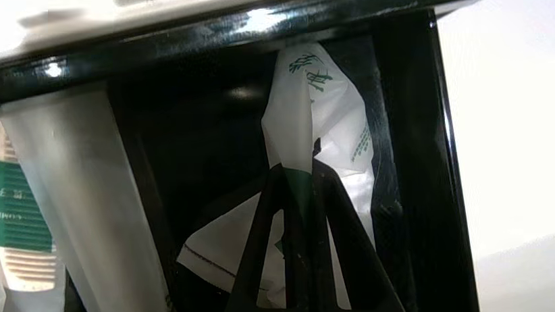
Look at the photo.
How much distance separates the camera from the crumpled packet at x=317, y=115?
12.2cm.

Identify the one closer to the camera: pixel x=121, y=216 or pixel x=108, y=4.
Pixel x=108, y=4.

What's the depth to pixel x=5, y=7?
9.6cm.

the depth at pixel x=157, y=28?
10.0cm.

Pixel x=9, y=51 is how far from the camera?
9.6cm.

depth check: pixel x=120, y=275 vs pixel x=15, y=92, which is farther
Pixel x=120, y=275.

